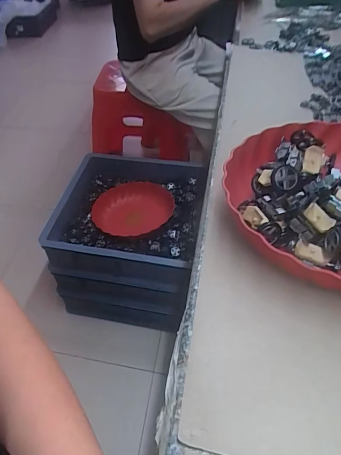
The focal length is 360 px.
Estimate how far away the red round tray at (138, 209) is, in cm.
118.1
